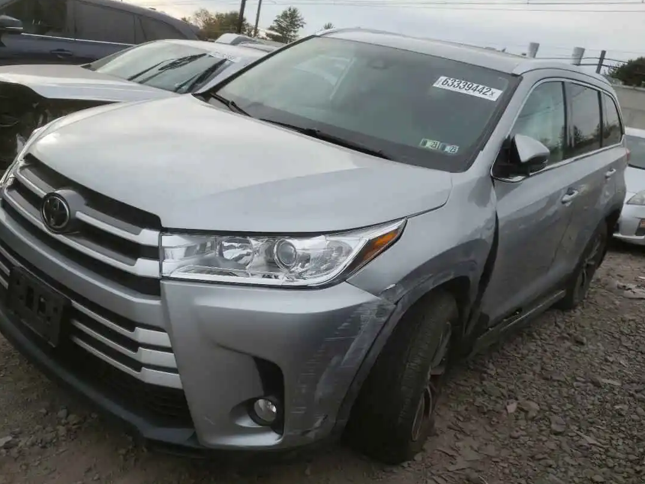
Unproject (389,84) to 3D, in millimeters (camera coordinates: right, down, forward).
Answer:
(341, -801, 3363)

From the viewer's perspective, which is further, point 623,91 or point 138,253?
point 623,91

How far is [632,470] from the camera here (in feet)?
10.8

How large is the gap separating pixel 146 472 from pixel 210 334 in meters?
0.81

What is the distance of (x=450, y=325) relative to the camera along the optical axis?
289cm

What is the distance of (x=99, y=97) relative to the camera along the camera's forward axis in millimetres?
5228

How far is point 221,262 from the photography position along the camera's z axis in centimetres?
212

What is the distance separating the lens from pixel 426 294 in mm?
2537

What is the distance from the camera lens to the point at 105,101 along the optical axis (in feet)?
17.3

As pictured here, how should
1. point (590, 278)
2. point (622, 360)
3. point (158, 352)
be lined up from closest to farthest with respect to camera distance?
point (158, 352) → point (622, 360) → point (590, 278)

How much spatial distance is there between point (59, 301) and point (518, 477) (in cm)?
216

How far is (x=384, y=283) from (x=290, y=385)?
0.47 m

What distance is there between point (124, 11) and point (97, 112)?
18.2 feet

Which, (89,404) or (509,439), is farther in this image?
(509,439)

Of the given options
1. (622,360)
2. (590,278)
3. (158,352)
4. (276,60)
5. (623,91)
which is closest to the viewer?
(158,352)

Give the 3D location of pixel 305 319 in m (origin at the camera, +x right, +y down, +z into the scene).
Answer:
(-0.05, 0.25, 2.08)

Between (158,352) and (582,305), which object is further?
(582,305)

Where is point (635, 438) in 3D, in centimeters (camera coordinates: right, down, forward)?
(169, 106, 362)

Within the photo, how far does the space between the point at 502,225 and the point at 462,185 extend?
1.27 ft

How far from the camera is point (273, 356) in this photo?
209 cm

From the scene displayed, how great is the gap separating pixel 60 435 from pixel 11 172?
1.10m

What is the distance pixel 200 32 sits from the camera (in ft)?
28.8

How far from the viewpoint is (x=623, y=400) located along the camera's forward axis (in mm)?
4048
